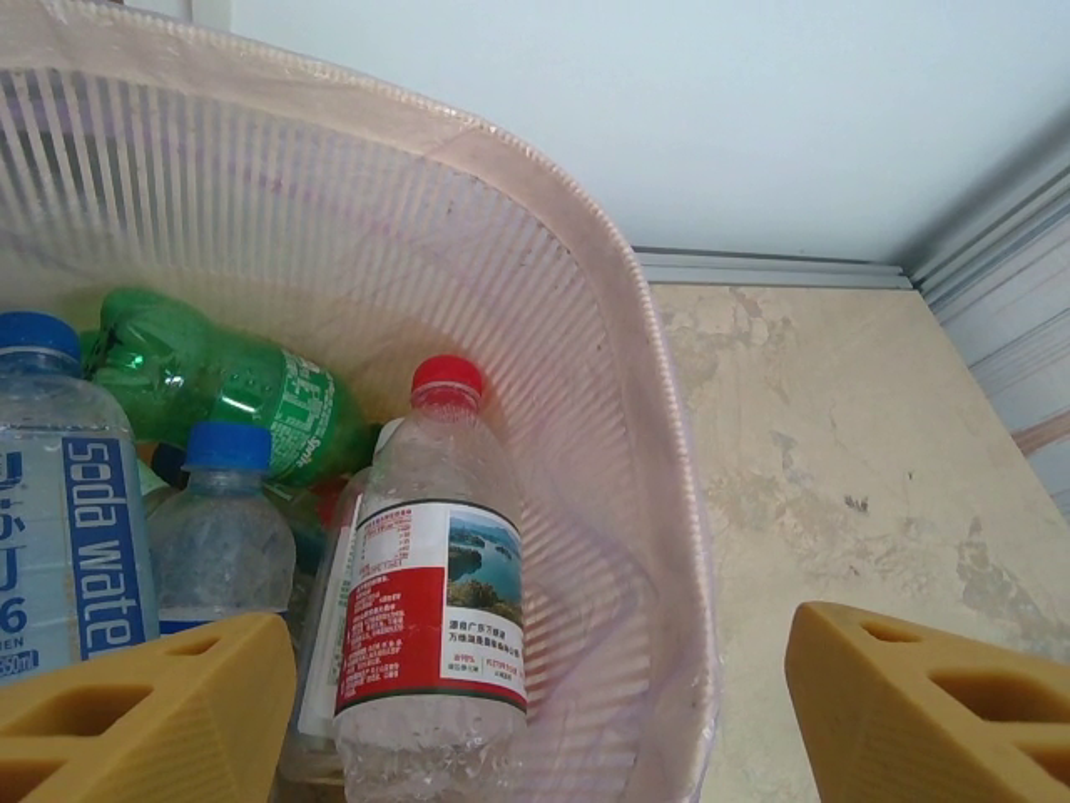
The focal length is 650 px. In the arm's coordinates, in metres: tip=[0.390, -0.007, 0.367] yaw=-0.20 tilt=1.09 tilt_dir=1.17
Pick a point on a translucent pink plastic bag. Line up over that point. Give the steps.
Translucent pink plastic bag: at (552, 335)
Where the gripper would land: (388, 733)
Error right in the image ~ 0.043 m
Error up in the image ~ 0.140 m
Image right, in the arm's axes = (cos(yaw), sin(yaw)) = (cos(-0.20), sin(-0.20)) = (0.980, -0.199)
Image up, in the arm's axes = (-sin(yaw), cos(yaw)) = (0.199, 0.980)
Move = error right * image right + error up * image up = 0.043 * (0.980, -0.199) + 0.140 * (0.199, 0.980) = (0.070, 0.129) m
Target = tip + move = (0.390, -0.007) + (0.070, 0.129) = (0.460, 0.122) m
Distance to move = sqrt(0.070**2 + 0.129**2) = 0.147 m
Lined up to begin with (within 0.02 m)? 0.147 >= 0.02, so no
